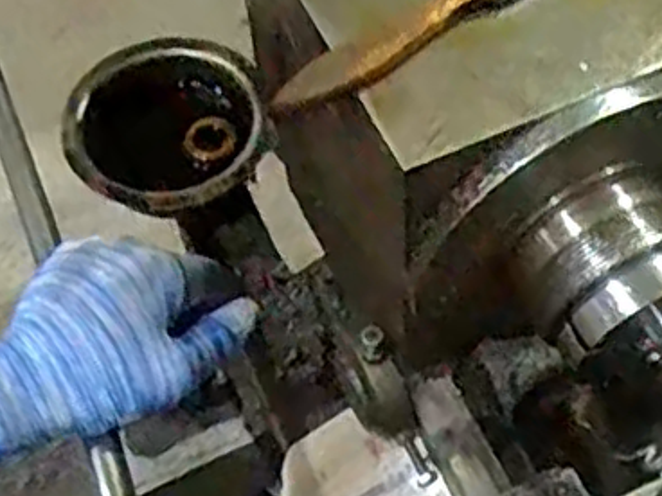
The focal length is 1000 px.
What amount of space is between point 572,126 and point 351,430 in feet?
0.962

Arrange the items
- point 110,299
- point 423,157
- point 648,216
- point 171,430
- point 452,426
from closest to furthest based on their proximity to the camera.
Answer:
point 423,157 → point 648,216 → point 110,299 → point 452,426 → point 171,430

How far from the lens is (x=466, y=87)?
1.159ft

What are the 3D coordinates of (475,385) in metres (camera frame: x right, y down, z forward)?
(0.072, 0.068, 0.495)

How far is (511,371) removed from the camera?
0.506 m

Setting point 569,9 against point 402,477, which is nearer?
point 569,9

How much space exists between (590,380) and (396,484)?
12.4 centimetres

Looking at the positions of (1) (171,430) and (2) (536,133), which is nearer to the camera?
(2) (536,133)

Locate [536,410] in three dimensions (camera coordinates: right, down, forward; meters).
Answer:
(0.106, 0.083, 0.509)

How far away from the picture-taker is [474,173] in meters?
0.353

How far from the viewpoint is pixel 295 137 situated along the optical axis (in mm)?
554

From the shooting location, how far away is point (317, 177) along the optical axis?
577mm

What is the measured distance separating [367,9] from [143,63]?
1.007 ft

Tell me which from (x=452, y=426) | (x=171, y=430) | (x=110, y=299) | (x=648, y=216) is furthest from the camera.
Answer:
(x=171, y=430)

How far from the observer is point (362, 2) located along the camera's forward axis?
44.4cm

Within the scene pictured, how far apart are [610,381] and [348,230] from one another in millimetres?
182

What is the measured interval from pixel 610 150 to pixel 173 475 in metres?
0.415

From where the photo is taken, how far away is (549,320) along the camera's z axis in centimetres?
38.5

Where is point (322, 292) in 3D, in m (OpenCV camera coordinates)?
(-0.005, 0.028, 0.637)

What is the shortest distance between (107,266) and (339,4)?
0.499 ft

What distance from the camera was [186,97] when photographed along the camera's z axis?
27.67 inches

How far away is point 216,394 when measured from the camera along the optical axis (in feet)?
2.242

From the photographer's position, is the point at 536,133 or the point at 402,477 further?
the point at 402,477
